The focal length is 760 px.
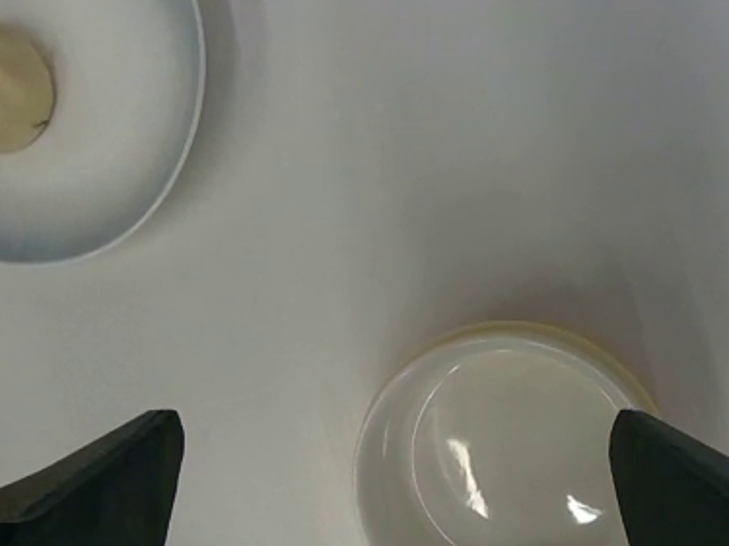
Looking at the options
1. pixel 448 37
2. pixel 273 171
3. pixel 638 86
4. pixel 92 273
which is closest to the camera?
pixel 638 86

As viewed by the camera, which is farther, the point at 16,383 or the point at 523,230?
the point at 16,383

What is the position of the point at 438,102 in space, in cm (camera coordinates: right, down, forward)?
(3.1, -7.0, 32.0)

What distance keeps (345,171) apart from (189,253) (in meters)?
0.084

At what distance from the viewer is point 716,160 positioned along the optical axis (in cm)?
28.4

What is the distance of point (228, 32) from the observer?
352 millimetres

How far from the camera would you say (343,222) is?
334 millimetres

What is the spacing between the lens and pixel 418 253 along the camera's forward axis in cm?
32.2

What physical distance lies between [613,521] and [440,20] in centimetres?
21.5

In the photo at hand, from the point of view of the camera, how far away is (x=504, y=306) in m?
0.310

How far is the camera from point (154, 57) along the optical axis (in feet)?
1.171

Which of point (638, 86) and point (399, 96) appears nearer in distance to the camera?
point (638, 86)

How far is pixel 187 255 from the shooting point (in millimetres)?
360

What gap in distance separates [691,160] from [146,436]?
0.236 metres

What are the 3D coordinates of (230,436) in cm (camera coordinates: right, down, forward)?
(-6.2, 7.6, 35.2)

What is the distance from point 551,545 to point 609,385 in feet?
0.249

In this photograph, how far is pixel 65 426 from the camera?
38.3cm

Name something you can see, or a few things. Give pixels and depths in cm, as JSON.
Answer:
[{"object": "lunch box", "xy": [502, 478], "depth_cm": 30.5}, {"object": "dish", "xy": [142, 88], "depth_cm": 36.0}]
